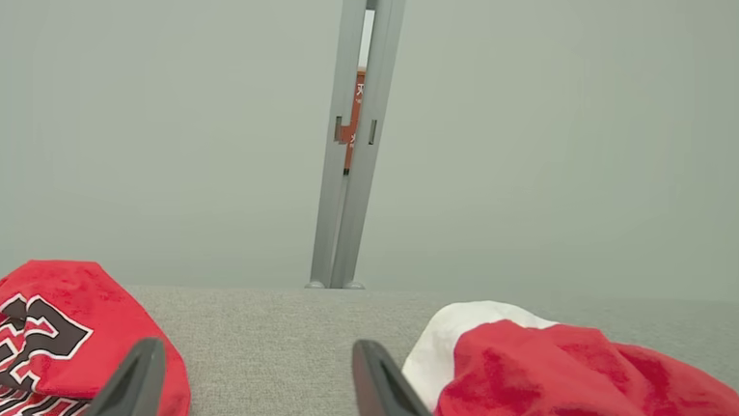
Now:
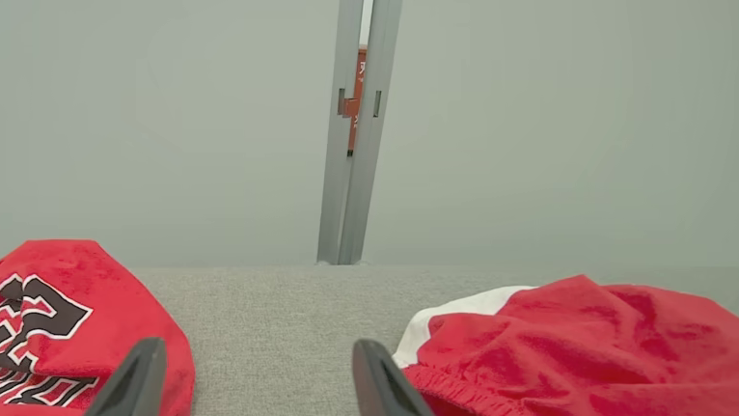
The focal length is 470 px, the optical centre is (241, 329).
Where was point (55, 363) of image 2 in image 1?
[56, 383]
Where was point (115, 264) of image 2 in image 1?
[115, 286]
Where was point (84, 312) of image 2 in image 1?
[85, 333]
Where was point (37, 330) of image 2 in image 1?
[39, 350]
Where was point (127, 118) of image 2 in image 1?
[129, 136]
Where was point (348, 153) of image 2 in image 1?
[344, 172]
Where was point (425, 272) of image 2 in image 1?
[415, 299]
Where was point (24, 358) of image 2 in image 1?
[26, 377]
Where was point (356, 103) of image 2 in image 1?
[353, 127]
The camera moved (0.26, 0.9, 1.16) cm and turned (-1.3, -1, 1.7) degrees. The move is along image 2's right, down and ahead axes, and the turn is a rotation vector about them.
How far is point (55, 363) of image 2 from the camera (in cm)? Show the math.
In image 1: (56, 383)
Lens distortion: small
Corrected for the turn = (56, 383) rotated by (1.3, 1, -1.7) degrees = (67, 377)
Shift in y = 377 − 363 = 14 px
Pixels from centre = 377 − 329 = 48 px
Depth = (focal length × move down − pixels from centre × move ahead) / shift = (470 × 0.9 − 48 × 1.16) / 14 = (423 − 55.68) / 14 = 367.32 / 14 = 26.2 cm
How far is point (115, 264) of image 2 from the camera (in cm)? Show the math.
In image 1: (115, 286)
Lens distortion: small
Corrected for the turn = (115, 286) rotated by (1.3, 1, -1.7) degrees = (122, 279)
Shift in y = 279 − 264 = 15 px
Pixels from centre = 279 − 329 = -50 px
Depth = (focal length × move down − pixels from centre × move ahead) / shift = (470 × 0.9 − (-50) × 1.16) / 15 = (423 − (-58)) / 15 = 481 / 15 = 32.1 cm
